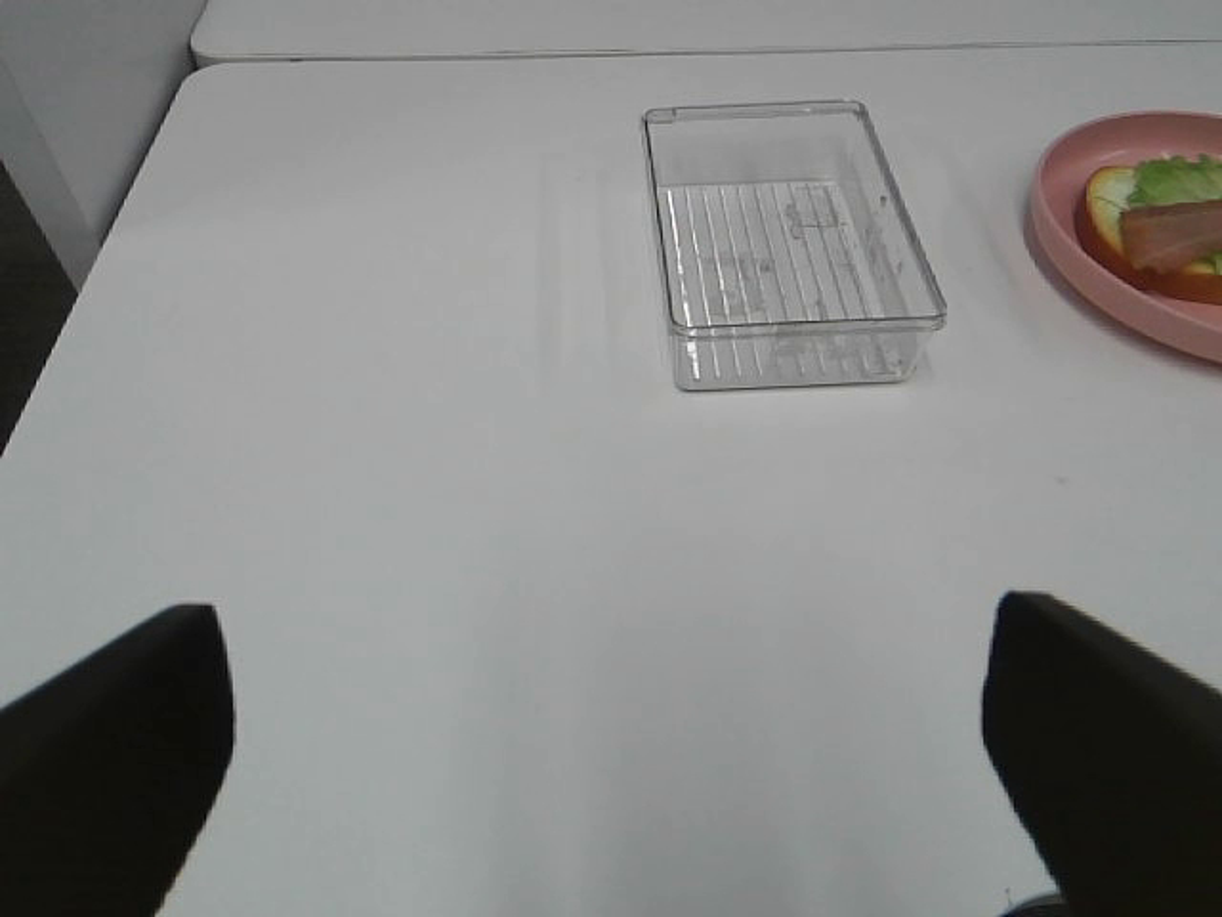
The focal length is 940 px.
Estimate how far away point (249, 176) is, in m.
0.602
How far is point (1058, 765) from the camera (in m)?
0.105
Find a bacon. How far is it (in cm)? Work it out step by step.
Pixel: (1165, 237)
Edge pixels: (1170, 206), (1175, 270)
Span in the image = √((1175 - 1170)² + (270 - 206)²) = 64 px
Real span ≈ 3.6 cm
Depth = focal length × real span / span in the image = 940 × 3.6 / 64 = 52.9 cm
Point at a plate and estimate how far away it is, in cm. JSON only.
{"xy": [1131, 138], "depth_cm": 59.4}
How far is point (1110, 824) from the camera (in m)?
0.096
